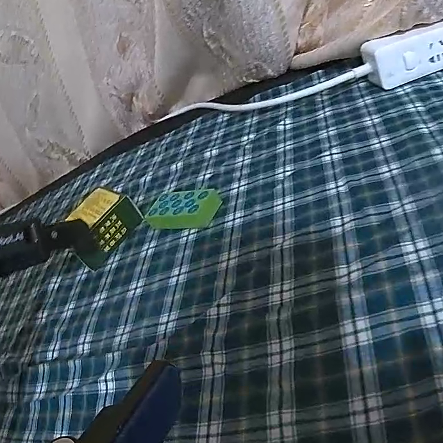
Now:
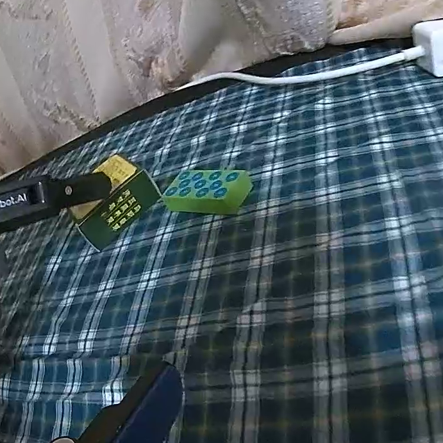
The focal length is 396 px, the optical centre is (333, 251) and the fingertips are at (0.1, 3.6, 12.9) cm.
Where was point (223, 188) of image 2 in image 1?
[195, 205]
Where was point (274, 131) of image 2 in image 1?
[241, 153]
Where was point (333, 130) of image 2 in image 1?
[291, 147]
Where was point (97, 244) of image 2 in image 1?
[91, 264]
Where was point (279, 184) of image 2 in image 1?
[244, 198]
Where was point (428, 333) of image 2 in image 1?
[362, 309]
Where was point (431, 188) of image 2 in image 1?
[371, 189]
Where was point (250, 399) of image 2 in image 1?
[217, 375]
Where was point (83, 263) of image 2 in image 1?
[80, 280]
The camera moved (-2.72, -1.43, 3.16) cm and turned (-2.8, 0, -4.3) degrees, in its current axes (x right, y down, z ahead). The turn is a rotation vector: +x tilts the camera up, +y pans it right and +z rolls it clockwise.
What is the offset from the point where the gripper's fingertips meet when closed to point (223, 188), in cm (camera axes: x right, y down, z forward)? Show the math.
In image 1: (195, 205)
Lens distortion: too large to triangulate
Estimated depth ≈ 23.9 cm
Right of the camera ≈ -6.9 cm
Down from the camera ≈ -4.0 cm
Offset = (right, down, depth) - fingertips = (-6.9, -4.0, 23.9) - (0.1, 3.6, 12.9) = (-7.0, -7.6, 11.0) cm
Between the fingers? no
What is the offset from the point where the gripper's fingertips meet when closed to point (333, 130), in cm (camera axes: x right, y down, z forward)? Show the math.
In image 1: (291, 147)
Lens distortion: small
Without the rotation = (291, 147) rotated by (2.8, 0, 4.3) degrees = (299, 123)
Shift in x = 299 - 333 = -34 px
Pixels from centre = 299 - 333 = -34 px
Depth = (focal length · move right - pixels from centre · move ahead) / shift = (396 · (-2.72) - (-34) · 3.16) / (-34) = (-1077.12 - (-107.44)) / (-34) = -969.68 / (-34) = 28.5 cm
Right of the camera ≈ -0.1 cm
Down from the camera ≈ -9.1 cm
Offset = (right, down, depth) - fingertips = (-0.1, -9.1, 28.5) - (0.1, 3.6, 12.9) = (-0.2, -12.7, 15.6) cm
Between the fingers? no
